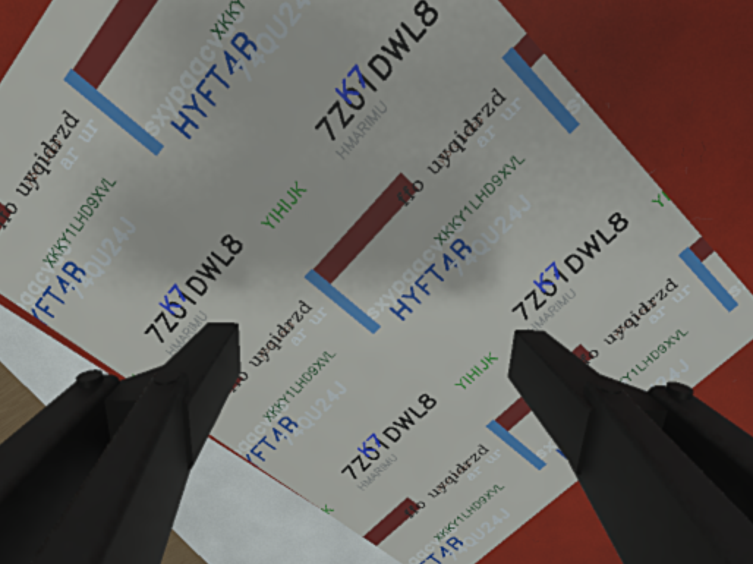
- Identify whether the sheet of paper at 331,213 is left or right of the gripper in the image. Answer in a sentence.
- The lateral correction needed for the sheet of paper at 331,213 is to the left.
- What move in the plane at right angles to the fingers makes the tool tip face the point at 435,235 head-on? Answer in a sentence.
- To aim the arm at the point at 435,235, jog it 1.1 in right and 0.9 in up.
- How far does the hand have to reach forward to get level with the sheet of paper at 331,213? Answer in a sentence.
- Only counting the approach direction, the sheet of paper at 331,213 is forward of the fingertip plane by 2.1 in.
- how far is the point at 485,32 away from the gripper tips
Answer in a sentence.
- The gap between the jaw tips and the point at 485,32 is about 4.7 in.
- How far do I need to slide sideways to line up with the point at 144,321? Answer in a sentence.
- Seen from the wrist camera, the point at 144,321 is offset from the fingertips by 3.7 in left.
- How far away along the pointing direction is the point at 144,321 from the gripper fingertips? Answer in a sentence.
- Ignoring sideways offset, the point at 144,321 is ahead of the fingertips along the gripper's pointing direction by 2.1 in.
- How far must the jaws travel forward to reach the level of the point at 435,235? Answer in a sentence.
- Looking down the gripper's axis, the fingertips are behind the point at 435,235 by 2.1 in.
